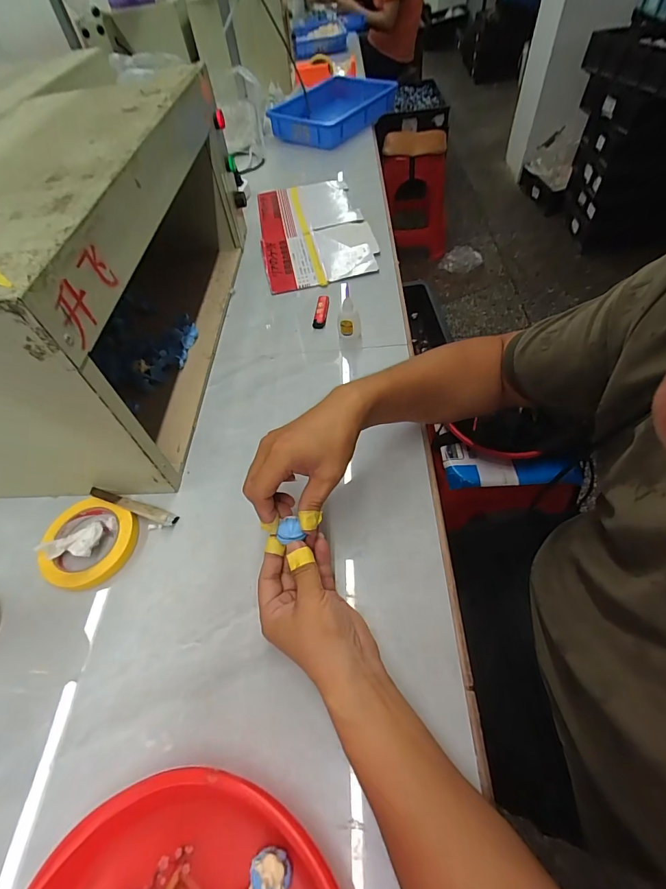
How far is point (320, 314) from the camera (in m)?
0.672
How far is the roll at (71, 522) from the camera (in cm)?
46.3
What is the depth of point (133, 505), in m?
0.473
